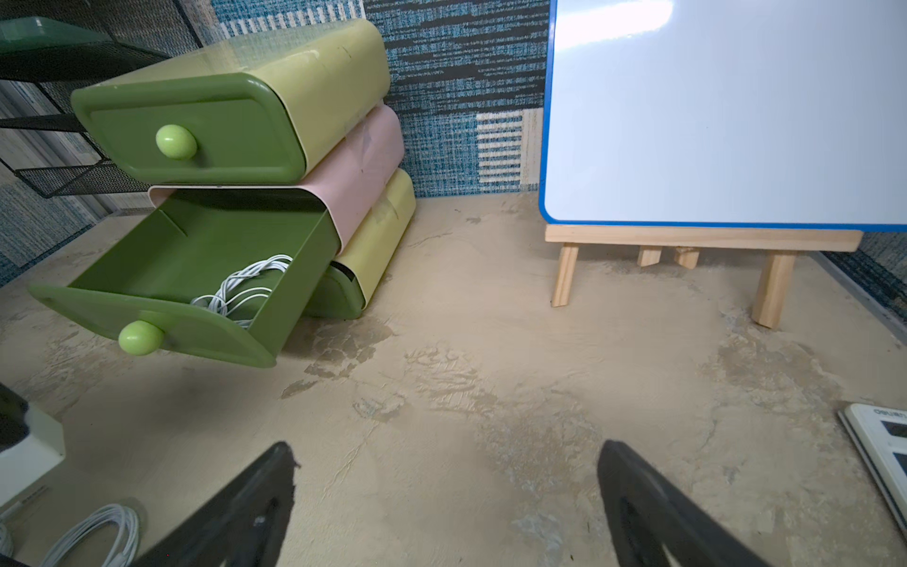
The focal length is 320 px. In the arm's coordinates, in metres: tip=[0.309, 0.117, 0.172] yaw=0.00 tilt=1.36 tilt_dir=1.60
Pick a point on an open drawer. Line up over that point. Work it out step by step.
Open drawer: at (211, 231)
Going straight down, the gripper lands: below the picture
Gap right in the picture ≈ -0.281 m
Gap up in the picture ≈ 0.272 m
Picture right, in the arm's axes = (cos(yaw), sin(yaw)) = (cos(0.00), sin(0.00)) = (1.000, 0.000)
Picture up, in the arm's axes = (-sin(yaw), cos(yaw)) = (0.000, 1.000)
Move = gap right × picture right + gap up × picture up = -0.281 × (1.000, 0.000) + 0.272 × (0.000, 1.000) = (-0.281, 0.272) m
Goal = tip + move = (0.309, 0.117) + (-0.281, 0.272) = (0.028, 0.389) m
Distance to move = √((-0.281)² + 0.272²) = 0.391 m
Lined up before moving (within 0.02 m)? 0.391 ≥ 0.02, so no
